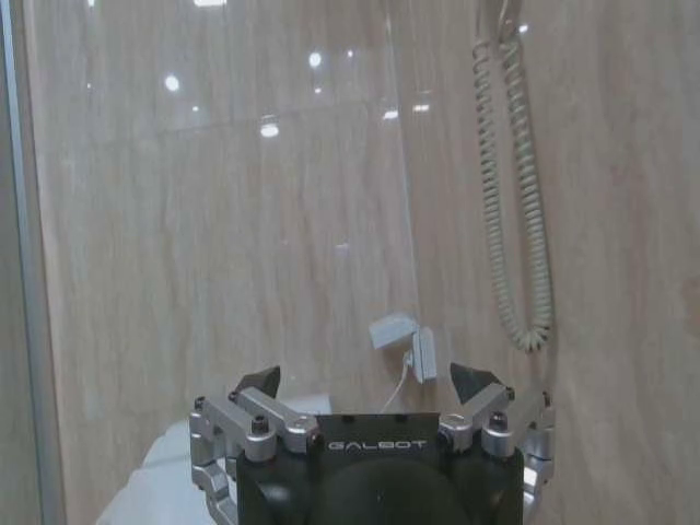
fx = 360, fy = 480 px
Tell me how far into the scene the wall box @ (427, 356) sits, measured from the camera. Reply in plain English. Approximately 90 cm.
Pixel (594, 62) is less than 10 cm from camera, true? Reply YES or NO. NO
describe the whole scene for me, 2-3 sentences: A black and silver two-finger gripper is open in front of a glossy beige, stone-look wall with ceiling lights reflecting in it. A coiled cream cord hangs down on the right, and a small white two-part fixture with a thin white cord is near the middle. Part of a smooth white object shows at the lower left, and a grey metallic strip runs down the left edge.
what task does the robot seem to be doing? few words Unclear, maybe approaching the small white fixture
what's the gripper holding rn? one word Nothing
